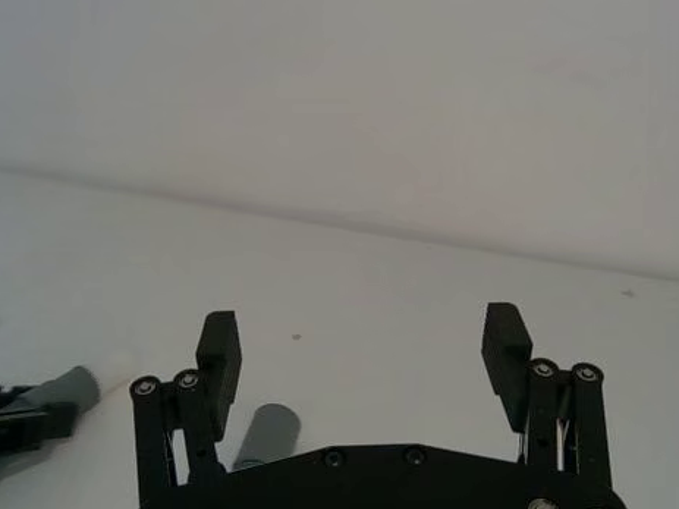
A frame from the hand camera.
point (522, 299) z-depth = 414 mm.
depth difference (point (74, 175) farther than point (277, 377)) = 184 mm.
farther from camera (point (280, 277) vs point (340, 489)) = Point (280, 277).
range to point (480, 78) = 389 mm.
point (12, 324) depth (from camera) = 396 mm.
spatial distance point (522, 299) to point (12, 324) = 358 mm.
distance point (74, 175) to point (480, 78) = 380 mm.
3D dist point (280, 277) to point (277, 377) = 103 mm.
